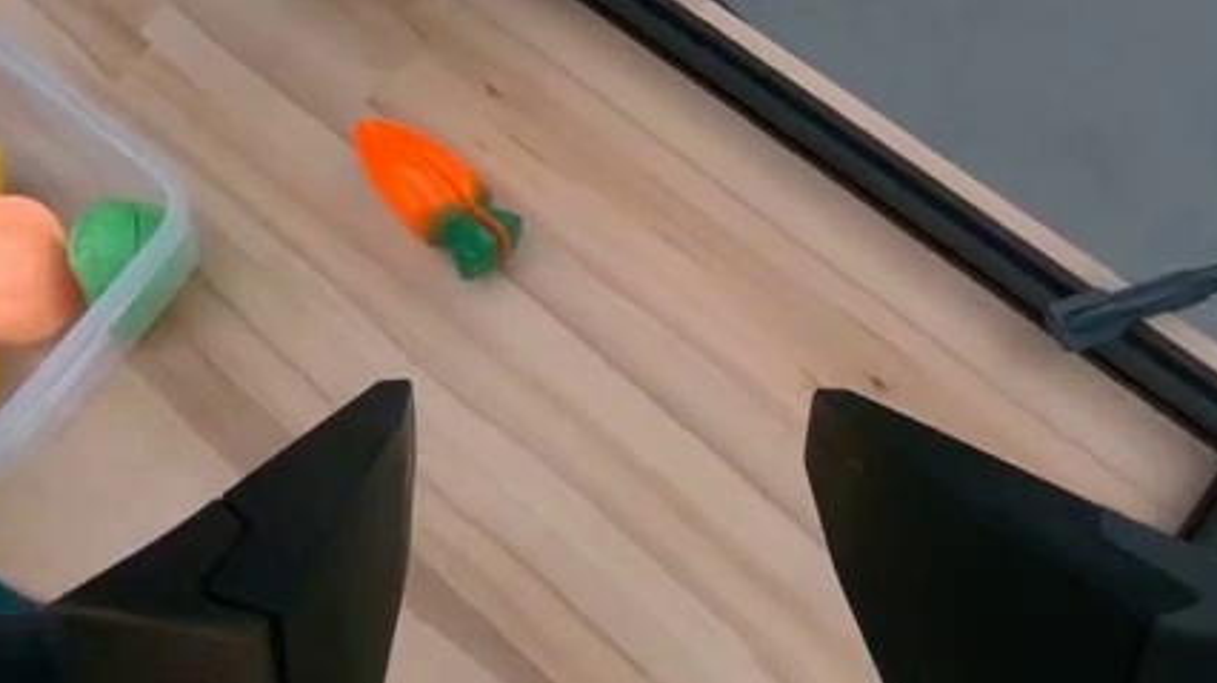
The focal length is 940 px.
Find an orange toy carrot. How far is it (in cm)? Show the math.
Location: (435, 192)
Endpoints: (364, 122), (503, 262)
Size in the image = √((503 - 364)² + (262 - 122)²) = 197 px
Actual size ≈ 9.3 cm
Depth = focal length · actual size / size in the image = 940 · 9.3 / 197 = 44.4 cm
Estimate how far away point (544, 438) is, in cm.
40.5
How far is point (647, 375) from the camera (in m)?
0.41
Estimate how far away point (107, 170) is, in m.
0.46
